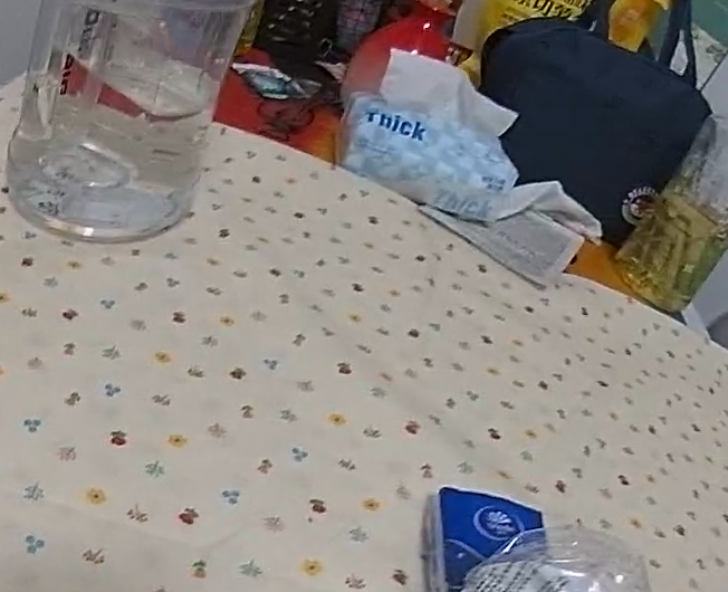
The photo places the oil bottle located at (705, 200) at a depth of 56.2 cm.
The estimated distance from the blue packet located at (472, 535) to the point at (8, 450) is 19.5 cm.
From the viewpoint, the point at (296, 220) is farther than the point at (385, 561) by approximately 20.1 cm.
